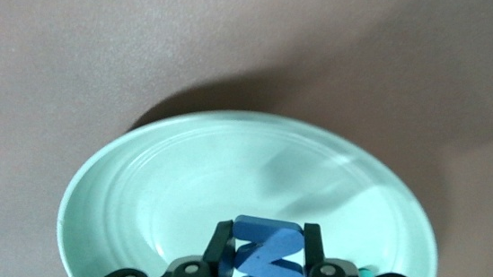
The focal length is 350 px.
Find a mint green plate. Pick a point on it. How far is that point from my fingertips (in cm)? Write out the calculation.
Where the fingertips would meet: pixel (268, 253), depth ≈ 16.4 cm
Mint green plate: pixel (145, 205), depth ≈ 19.8 cm
Forward = object depth − fingertip depth = 19.8 − 16.4 = 3.4 cm
Right of the fingertips ≈ -7.3 cm
Down from the fingertips ≈ -1.4 cm
Straight-line distance = √(forward² + right² + down²) = √(3.4² + (-7.3)² + (-1.4)²) = 8.2 cm
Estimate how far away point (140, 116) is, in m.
0.175
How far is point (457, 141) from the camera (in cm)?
17.2
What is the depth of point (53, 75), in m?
0.167
